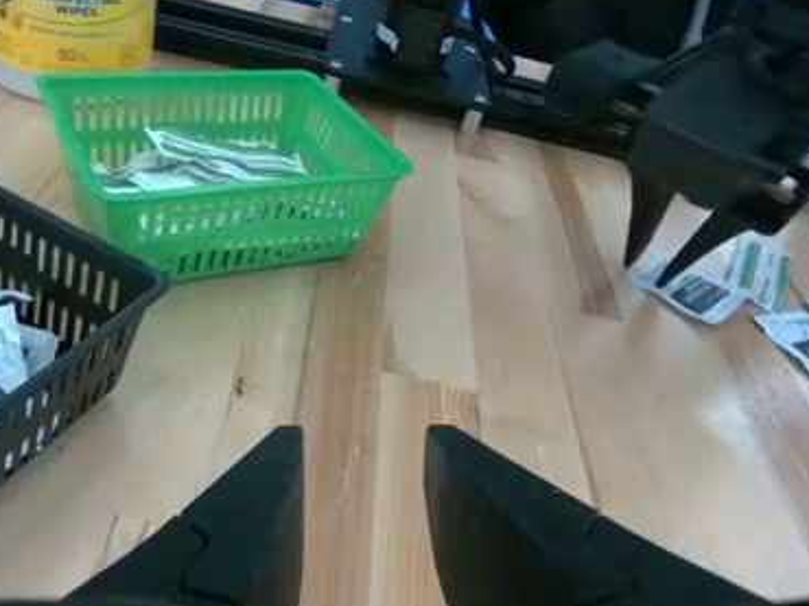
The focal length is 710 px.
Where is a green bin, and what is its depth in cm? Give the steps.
Position in the image: (219, 230)
Endpoints: (73, 178), (410, 168)
Apparent size = √((410 − 73)² + (178 − 168)²) = 337 px
Physical size ≈ 15.6 cm
Depth = focal length × physical size ÷ apparent size = 710 × 15.6 ÷ 337 = 32.9 cm
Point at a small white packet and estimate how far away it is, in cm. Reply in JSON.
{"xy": [700, 298], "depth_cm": 41.4}
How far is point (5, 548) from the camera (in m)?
0.22
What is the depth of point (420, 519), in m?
0.26
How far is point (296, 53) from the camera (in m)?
0.54
